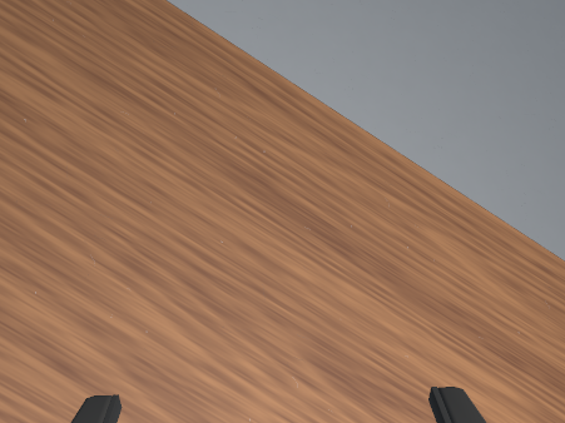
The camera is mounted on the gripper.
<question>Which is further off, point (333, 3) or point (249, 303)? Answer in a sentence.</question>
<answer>That would be point (333, 3).</answer>
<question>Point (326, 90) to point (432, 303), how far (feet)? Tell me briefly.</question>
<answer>Straight line: 3.6 ft.</answer>
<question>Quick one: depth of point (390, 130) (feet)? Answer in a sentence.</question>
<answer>Point (390, 130) sits about 4.6 ft away.</answer>
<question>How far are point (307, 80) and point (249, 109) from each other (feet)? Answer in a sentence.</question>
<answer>I'd say 3.4 ft.</answer>
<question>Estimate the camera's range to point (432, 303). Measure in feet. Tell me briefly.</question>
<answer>About 1.2 ft from the camera.</answer>
